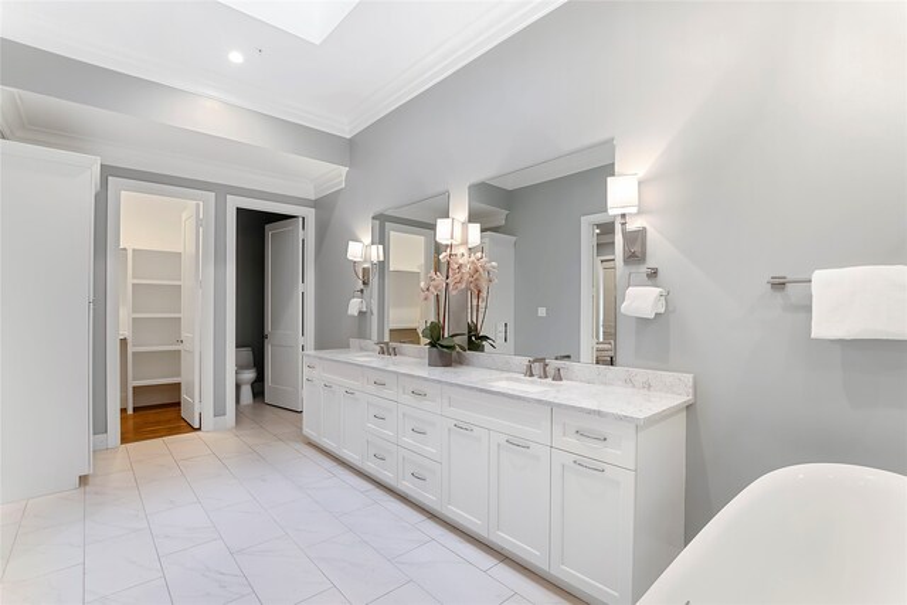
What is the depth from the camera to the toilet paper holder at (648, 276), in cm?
213.5
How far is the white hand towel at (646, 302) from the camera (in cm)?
205.7
